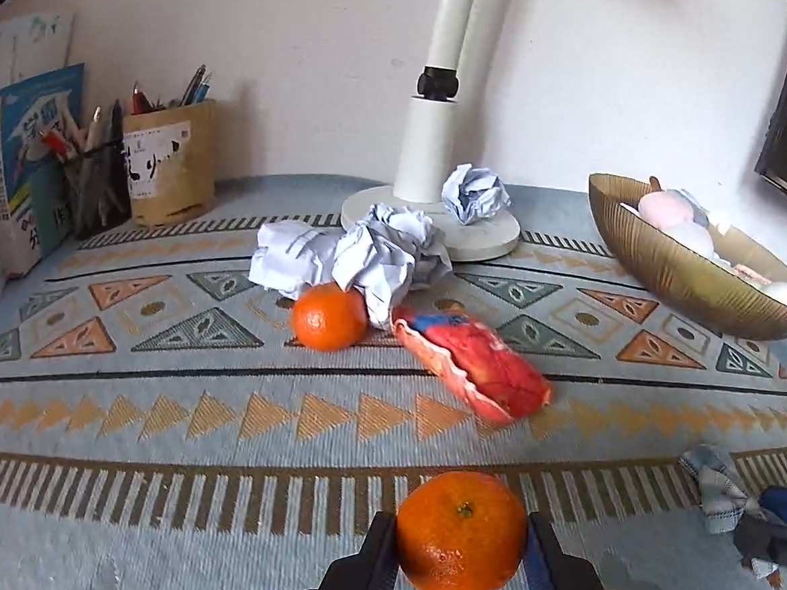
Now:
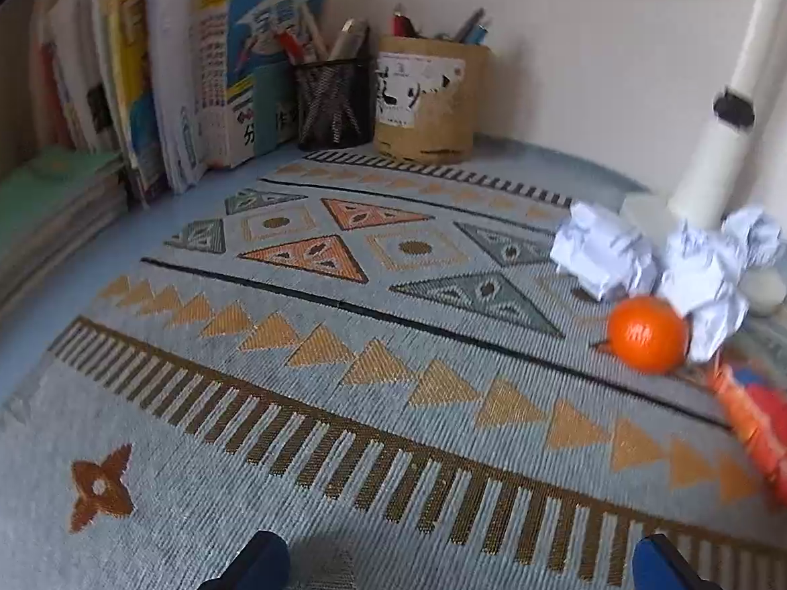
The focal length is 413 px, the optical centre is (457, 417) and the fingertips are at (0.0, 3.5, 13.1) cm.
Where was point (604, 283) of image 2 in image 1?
[294, 286]
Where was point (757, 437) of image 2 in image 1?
[444, 371]
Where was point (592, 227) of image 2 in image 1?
[270, 243]
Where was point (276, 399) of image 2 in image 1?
[59, 461]
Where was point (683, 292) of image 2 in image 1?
[343, 271]
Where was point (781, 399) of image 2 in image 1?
[471, 330]
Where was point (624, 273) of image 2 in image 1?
[305, 272]
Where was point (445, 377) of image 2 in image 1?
[166, 408]
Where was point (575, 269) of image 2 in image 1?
[269, 283]
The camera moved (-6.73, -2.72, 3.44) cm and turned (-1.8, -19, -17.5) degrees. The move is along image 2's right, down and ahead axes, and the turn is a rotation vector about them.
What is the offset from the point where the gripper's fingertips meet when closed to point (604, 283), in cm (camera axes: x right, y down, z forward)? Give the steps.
In image 1: (294, 286)
Lens distortion: too large to triangulate
Depth by eye: about 19.1 cm
Right of the camera: about 7.4 cm
Down from the camera: about -6.7 cm
Offset = (right, down, depth) - fingertips = (7.4, -6.7, 19.1) - (0.0, 3.5, 13.1) = (7.4, -10.2, 6.0) cm
Between the fingers? no
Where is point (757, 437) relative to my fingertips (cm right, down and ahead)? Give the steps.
In image 1: (444, 371)
Lens distortion: too large to triangulate
Depth by eye: about 14.2 cm
Right of the camera: about 12.8 cm
Down from the camera: about 0.9 cm
Offset = (right, down, depth) - fingertips = (12.8, 0.9, 14.2) - (0.0, 3.5, 13.1) = (12.8, -2.6, 1.1) cm
Between the fingers? no
